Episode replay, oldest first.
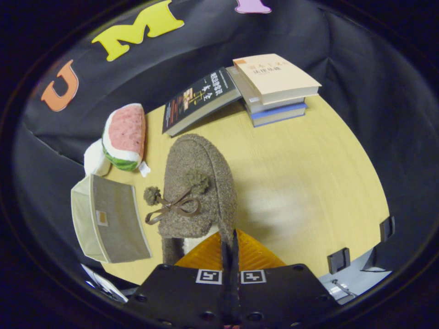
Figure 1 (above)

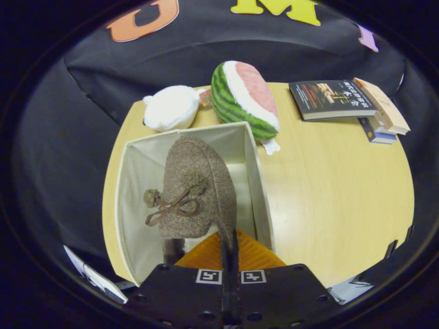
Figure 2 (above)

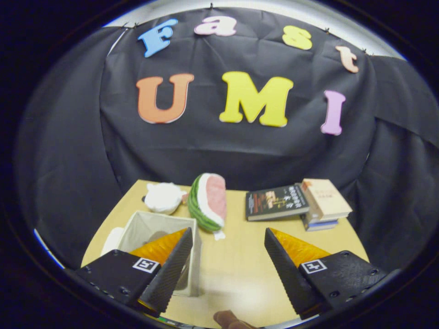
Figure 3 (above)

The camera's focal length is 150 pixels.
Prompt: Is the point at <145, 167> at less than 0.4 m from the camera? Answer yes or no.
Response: no

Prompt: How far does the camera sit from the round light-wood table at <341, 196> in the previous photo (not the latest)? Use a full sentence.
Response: Relative to the camera, the round light-wood table at <341, 196> in the previous photo (not the latest) sits at a depth of 0.255 m.

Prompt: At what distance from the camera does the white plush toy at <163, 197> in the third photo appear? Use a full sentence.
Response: The estimated depth of the white plush toy at <163, 197> in the third photo from the camera is 0.555 m.

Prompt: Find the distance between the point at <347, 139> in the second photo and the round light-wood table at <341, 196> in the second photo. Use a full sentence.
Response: The direct distance between the point at <347, 139> in the second photo and the round light-wood table at <341, 196> in the second photo works out to 0.207 m.

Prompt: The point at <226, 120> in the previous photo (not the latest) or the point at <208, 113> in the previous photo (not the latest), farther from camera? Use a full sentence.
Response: Of the point at <226, 120> in the previous photo (not the latest) and the point at <208, 113> in the previous photo (not the latest), the more distant from the viewpoint is the point at <208, 113> in the previous photo (not the latest).

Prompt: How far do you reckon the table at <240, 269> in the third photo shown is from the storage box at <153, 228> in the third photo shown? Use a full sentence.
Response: A straight line from the table at <240, 269> in the third photo shown to the storage box at <153, 228> in the third photo shown would be 0.320 m long.

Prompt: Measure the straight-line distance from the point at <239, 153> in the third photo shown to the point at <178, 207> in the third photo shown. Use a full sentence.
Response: The straight-line distance between the point at <239, 153> in the third photo shown and the point at <178, 207> in the third photo shown is 0.449 m.

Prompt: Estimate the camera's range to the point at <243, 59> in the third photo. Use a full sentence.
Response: The depth of the point at <243, 59> in the third photo is 0.566 m.

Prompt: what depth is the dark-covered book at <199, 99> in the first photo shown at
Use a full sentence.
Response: The estimated depth of the dark-covered book at <199, 99> in the first photo shown from the camera is 0.380 m.

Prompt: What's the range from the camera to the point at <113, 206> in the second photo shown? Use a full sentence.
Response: The point at <113, 206> in the second photo shown sits 0.360 m from the camera.

